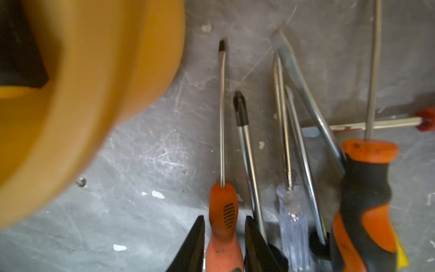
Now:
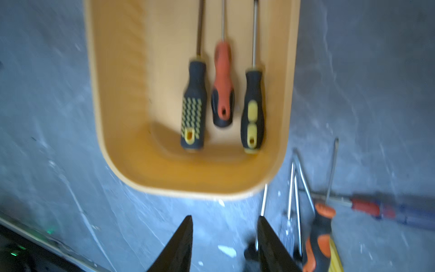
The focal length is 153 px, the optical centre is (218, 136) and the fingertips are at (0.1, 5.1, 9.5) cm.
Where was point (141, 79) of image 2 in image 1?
out of view
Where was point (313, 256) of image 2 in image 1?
[356, 255]
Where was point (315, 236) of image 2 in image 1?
[356, 211]
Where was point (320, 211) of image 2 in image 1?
[361, 157]
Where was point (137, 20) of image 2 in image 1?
out of view
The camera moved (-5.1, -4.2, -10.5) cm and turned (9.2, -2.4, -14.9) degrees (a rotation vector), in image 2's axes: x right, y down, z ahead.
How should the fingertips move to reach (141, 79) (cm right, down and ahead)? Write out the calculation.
In image 1: out of view, so can't triangulate
Depth ≈ 18.5 cm
Right of the camera ≈ -9.3 cm
Down from the camera ≈ -6.4 cm
From the fingertips = (right, down, depth) − fingertips = (-9.3, -6.4, 18.5) − (0.1, 5.1, 9.5) = (-9.4, -11.5, 9.0) cm
Between the fingers? no
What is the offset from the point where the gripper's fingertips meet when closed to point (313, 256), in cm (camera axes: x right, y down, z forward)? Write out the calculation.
In image 1: (356, 255)
Lens distortion: small
Without the rotation = (356, 255) rotated by (-9.2, 2.4, 14.9) degrees = (348, 350)
Parallax in y = 350 − 256 = 94 px
Pixels from centre = 350 − 136 = 214 px
Depth = (focal length × move down − pixels from centre × move ahead) / parallax = (153 × (-4.2) − 214 × (-10.5)) / 94 = (-642.6 − (-2247)) / 94 = 1604.4 / 94 = 17.1 cm
Right of the camera ≈ 10.6 cm
Down from the camera ≈ 12.6 cm
From the fingertips = (right, down, depth) − fingertips = (10.6, 12.6, 17.1) − (0.1, 5.1, 9.5) = (10.5, 7.5, 7.6) cm
Between the fingers? no
